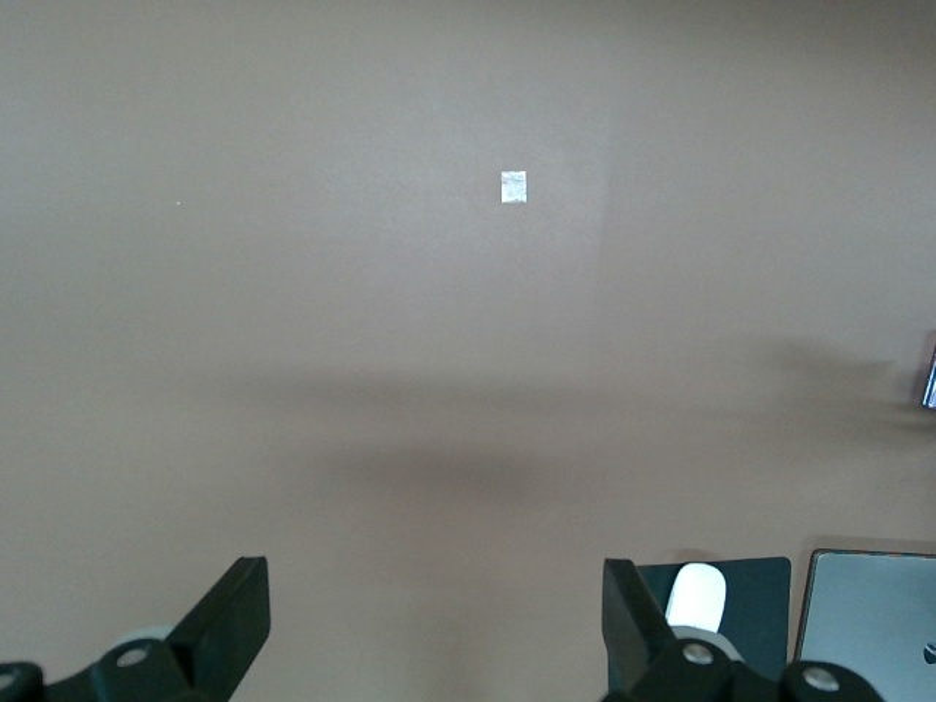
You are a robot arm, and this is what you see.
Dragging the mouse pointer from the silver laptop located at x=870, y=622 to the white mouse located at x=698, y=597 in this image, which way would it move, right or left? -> left
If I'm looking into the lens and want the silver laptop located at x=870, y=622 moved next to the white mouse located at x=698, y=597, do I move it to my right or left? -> right
